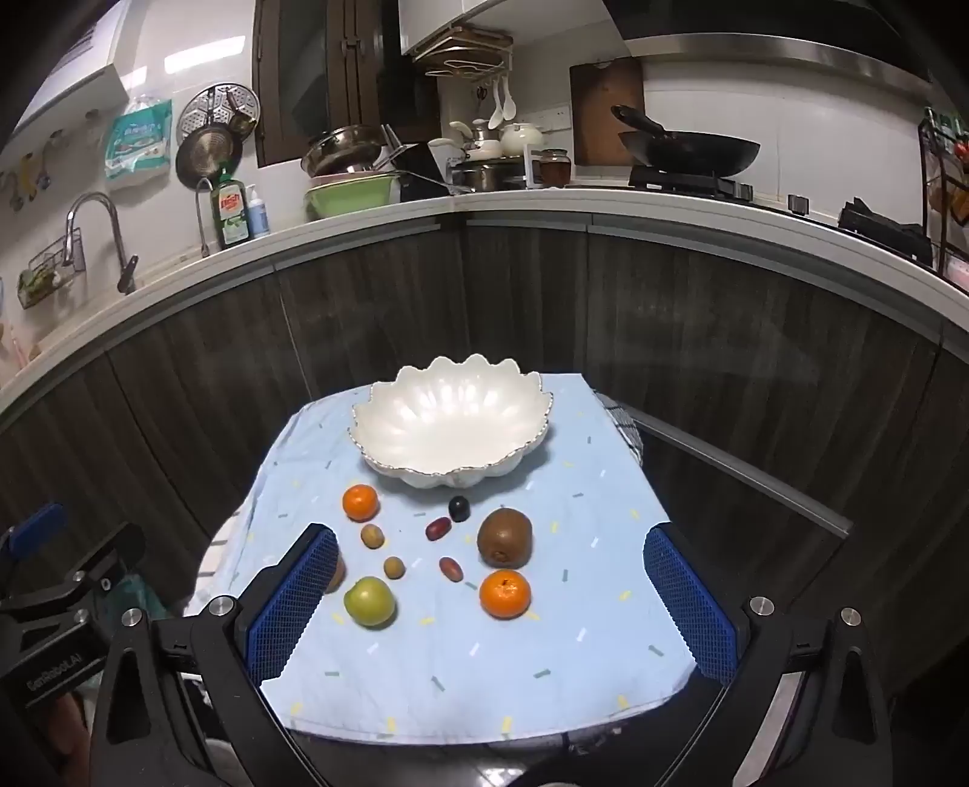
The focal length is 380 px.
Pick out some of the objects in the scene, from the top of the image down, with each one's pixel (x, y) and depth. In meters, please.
black frying pan: [693, 153], 0.486 m
green dish soap bottle: [229, 205], 0.748 m
white scalloped bowl: [448, 422], 0.592 m
brown kiwi: [505, 539], 0.351 m
green apple: [370, 602], 0.300 m

